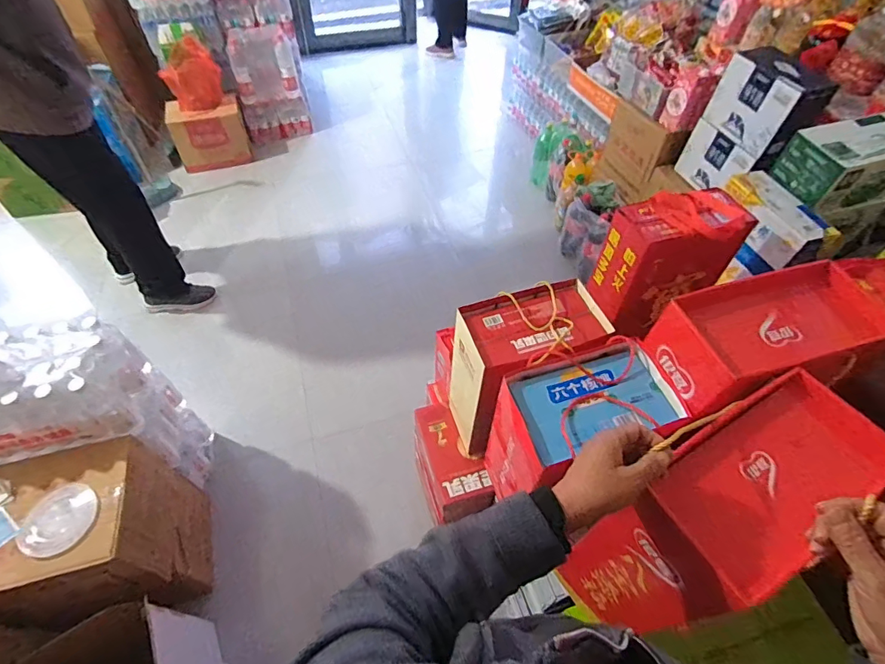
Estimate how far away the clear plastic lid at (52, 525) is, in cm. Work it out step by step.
Edges: (90, 486), (28, 557)
Actual size ≈ 19.3 cm
Size in the image = √((90 − 28)² + (557 − 486)²) = 94 px
Focal length ≈ 450 px
Distance = focal length × actual size ÷ size in the image = 450 × 19.3 ÷ 94 = 92.4 cm
